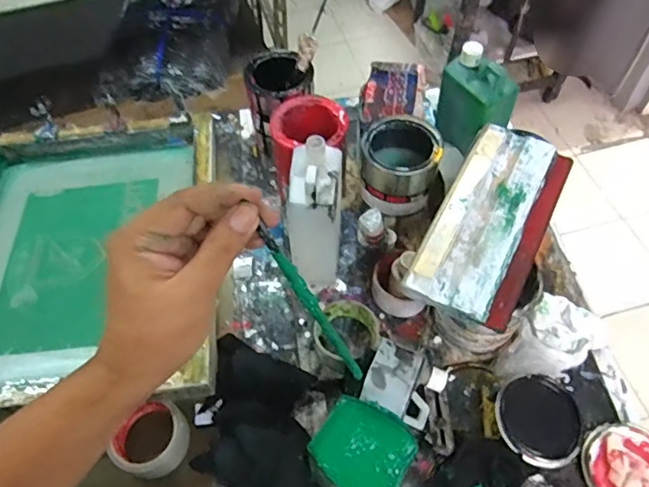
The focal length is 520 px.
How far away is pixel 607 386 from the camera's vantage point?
2.295 feet

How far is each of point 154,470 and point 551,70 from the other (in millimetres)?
2226

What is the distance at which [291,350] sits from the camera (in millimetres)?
727

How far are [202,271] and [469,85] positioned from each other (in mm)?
526

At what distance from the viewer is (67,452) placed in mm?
310

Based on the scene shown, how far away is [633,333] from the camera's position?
1.630 meters

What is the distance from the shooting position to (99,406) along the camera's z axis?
304 millimetres

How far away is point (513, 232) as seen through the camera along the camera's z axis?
2.030 feet

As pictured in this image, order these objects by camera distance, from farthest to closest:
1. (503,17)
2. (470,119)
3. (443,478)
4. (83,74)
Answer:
(503,17) → (83,74) → (470,119) → (443,478)

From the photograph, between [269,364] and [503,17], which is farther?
[503,17]

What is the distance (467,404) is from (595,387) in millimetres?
175

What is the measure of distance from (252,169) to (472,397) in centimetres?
51.4

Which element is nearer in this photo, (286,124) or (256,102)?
(286,124)

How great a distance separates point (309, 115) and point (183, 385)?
0.415 meters

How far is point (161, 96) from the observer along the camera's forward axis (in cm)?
153.5

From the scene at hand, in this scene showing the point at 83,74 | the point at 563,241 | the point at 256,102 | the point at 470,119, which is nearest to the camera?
the point at 470,119

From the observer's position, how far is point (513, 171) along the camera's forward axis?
667mm

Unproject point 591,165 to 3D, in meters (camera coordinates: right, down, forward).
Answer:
(1.010, -0.295, 2.045)

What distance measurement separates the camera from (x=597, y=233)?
6.042 ft

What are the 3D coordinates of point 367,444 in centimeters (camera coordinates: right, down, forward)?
(4.0, 18.8, 49.5)

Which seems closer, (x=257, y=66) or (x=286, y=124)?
(x=286, y=124)

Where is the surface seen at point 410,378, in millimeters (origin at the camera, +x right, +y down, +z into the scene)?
(102, 161, 631)

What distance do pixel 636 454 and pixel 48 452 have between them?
643mm
